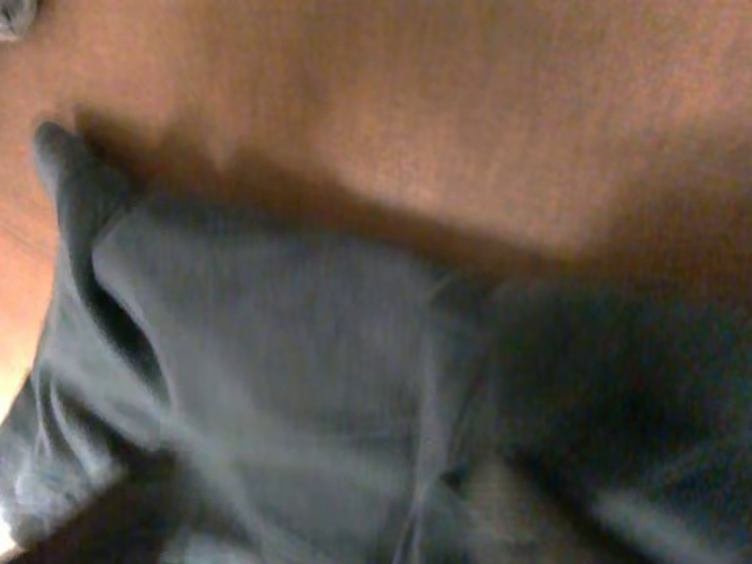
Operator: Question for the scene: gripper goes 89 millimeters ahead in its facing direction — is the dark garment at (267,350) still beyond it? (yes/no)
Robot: no
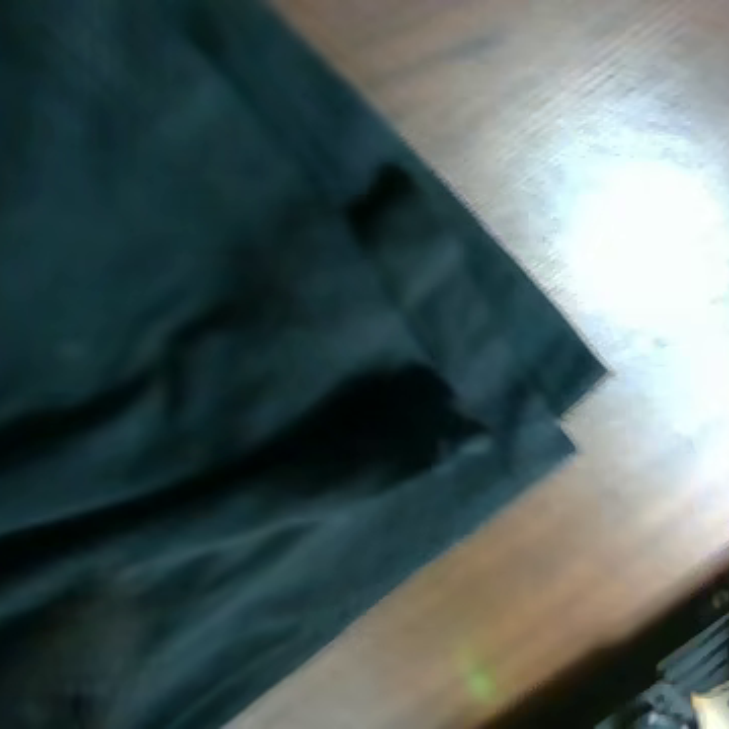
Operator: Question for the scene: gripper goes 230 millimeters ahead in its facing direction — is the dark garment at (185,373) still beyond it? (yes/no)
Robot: no
